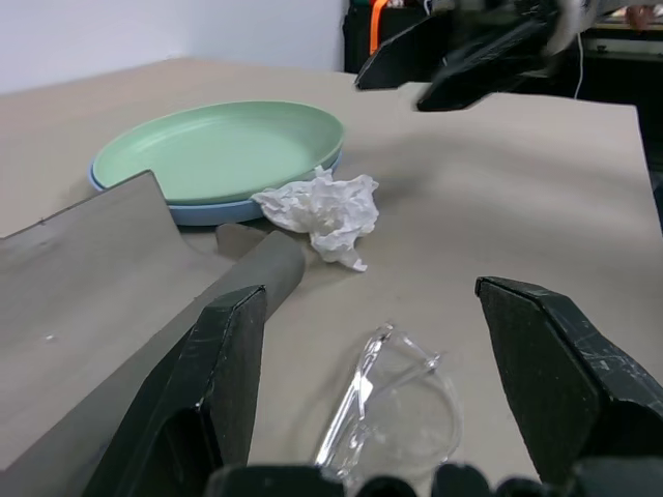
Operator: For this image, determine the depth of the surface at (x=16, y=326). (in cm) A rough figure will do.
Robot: 18 centimeters
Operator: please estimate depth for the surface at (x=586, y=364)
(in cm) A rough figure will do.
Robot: 6 centimeters
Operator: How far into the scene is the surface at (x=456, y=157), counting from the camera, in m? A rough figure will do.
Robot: 0.37 meters
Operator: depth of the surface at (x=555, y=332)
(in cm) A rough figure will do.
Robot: 7 centimeters
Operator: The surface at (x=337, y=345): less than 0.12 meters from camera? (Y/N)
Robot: N
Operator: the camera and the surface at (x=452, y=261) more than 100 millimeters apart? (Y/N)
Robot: Y
